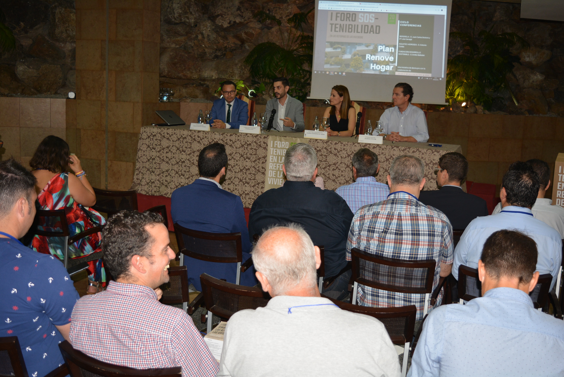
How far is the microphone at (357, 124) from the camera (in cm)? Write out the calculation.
Opposite edges: (361, 111), (357, 135)
True size across the line of sight ~ 25.5 cm
Apparent size = sqrt((361 - 357)**2 + (135 - 111)**2) = 24 px
Focal length ~ 630 px
Depth = focal length * true size / apparent size = 630 * 25.5 / 24 = 669.4 cm
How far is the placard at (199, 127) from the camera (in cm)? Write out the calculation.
Opposite edges: (189, 126), (210, 127)
True size across the line of sight ~ 21.9 cm
Apparent size = sqrt((210 - 189)**2 + (127 - 126)**2) = 21 px
Depth = focal length * true size / apparent size = 630 * 21.9 / 21 = 657.0 cm
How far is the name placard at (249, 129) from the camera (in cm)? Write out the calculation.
Opposite edges: (239, 129), (260, 130)
True size across the line of sight ~ 22.5 cm
Apparent size = sqrt((260 - 239)**2 + (130 - 129)**2) = 21 px
Depth = focal length * true size / apparent size = 630 * 22.5 / 21 = 675.0 cm
